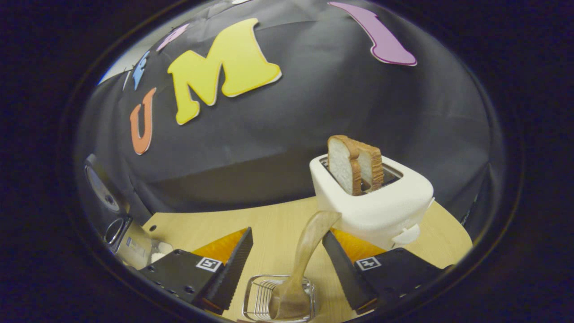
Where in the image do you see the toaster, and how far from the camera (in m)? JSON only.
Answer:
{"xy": [381, 211], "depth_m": 0.119}

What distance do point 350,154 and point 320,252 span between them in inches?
8.35

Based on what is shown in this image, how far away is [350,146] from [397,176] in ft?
0.28

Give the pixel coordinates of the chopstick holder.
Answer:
(255, 301)

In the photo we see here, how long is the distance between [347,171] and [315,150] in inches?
5.07

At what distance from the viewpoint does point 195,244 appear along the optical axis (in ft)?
1.08

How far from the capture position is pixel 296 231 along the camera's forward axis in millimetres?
316

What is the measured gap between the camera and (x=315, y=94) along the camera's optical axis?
249mm

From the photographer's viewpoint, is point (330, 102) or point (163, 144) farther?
point (163, 144)

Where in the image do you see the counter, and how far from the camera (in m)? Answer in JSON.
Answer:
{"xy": [215, 224], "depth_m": 0.409}

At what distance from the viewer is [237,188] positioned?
42.1 centimetres

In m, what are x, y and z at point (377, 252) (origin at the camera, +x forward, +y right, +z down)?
(0.077, 0.068, 0.064)

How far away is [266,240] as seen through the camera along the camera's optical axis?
309 mm

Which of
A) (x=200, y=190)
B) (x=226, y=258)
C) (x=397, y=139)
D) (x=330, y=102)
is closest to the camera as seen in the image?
(x=226, y=258)

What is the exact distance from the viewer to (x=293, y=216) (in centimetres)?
36.9

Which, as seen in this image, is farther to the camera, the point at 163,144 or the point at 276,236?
the point at 163,144

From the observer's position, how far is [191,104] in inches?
12.16

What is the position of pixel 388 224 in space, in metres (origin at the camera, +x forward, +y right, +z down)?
(0.110, 0.102, 0.055)

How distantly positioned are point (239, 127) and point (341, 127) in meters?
0.23

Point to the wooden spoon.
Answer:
(309,251)

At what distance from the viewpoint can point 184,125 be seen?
344mm
